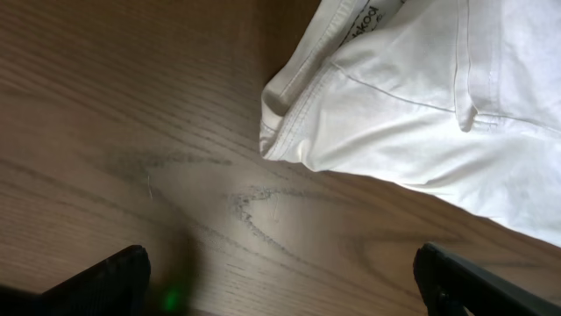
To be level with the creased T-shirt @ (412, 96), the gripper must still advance 4.6 in.
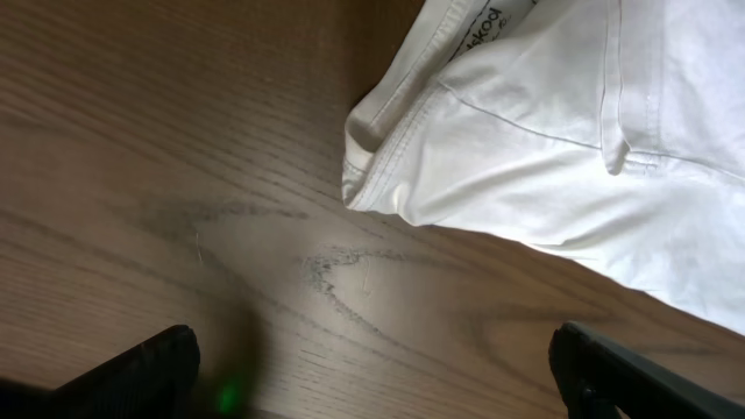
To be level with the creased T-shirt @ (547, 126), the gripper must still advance 5.0 in.
